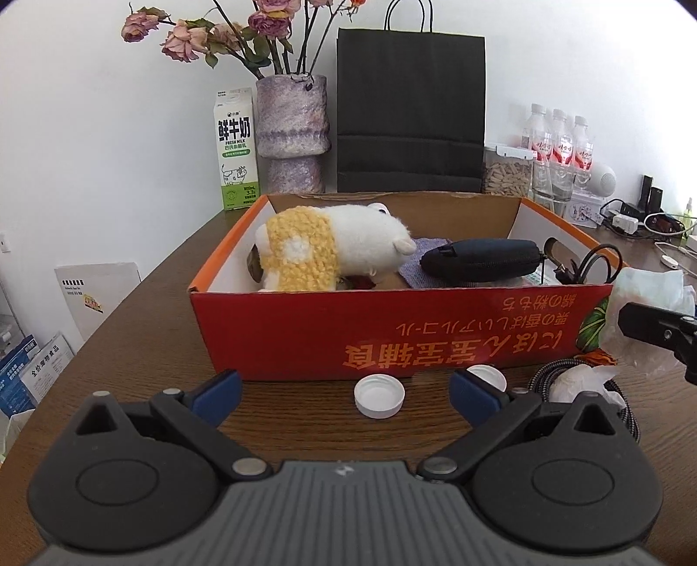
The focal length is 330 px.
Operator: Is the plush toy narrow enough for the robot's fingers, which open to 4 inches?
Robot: Yes
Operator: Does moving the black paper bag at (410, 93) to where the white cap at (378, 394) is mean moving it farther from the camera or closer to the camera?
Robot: Closer
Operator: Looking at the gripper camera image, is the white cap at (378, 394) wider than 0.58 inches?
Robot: Yes
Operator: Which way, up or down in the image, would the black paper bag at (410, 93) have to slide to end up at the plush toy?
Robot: Down
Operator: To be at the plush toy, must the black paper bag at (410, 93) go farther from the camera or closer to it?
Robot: Closer
